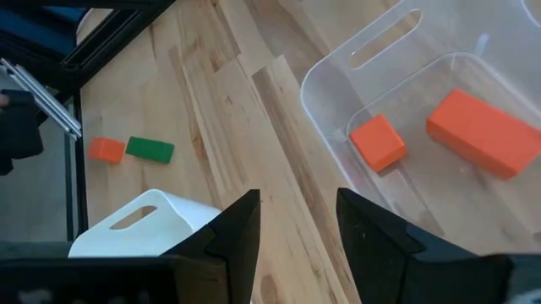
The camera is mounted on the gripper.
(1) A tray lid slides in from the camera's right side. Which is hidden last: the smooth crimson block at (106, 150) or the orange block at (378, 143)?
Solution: the smooth crimson block
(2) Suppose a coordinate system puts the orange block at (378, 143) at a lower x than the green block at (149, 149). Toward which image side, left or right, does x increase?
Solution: left
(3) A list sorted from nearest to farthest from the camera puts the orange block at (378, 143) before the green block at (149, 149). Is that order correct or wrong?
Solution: correct
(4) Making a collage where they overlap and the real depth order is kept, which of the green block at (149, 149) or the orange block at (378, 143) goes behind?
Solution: the green block
